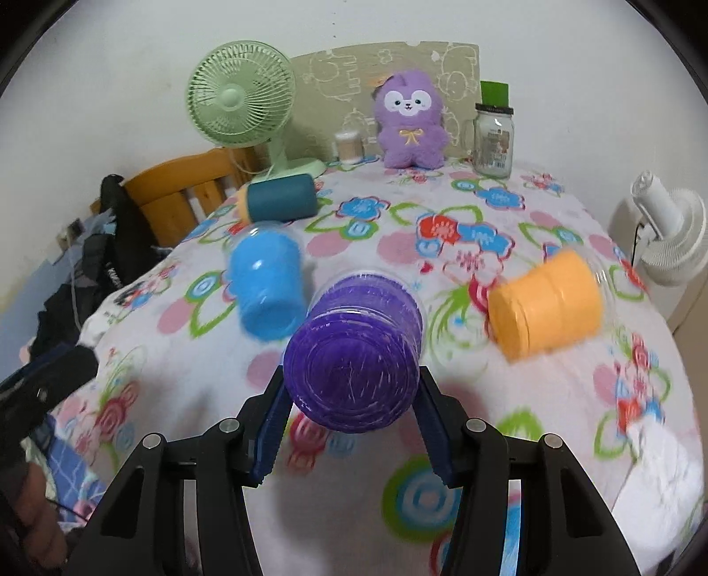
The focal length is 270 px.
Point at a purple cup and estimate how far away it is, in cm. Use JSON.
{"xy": [354, 350], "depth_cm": 9.4}
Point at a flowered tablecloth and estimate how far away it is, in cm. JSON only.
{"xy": [509, 426], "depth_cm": 13.8}
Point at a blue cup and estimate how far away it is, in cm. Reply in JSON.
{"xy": [268, 288], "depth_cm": 18.7}
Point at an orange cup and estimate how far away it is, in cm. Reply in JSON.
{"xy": [547, 304], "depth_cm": 13.7}
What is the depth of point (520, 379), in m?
0.16
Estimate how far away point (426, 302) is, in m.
0.22
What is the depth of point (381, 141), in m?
0.47
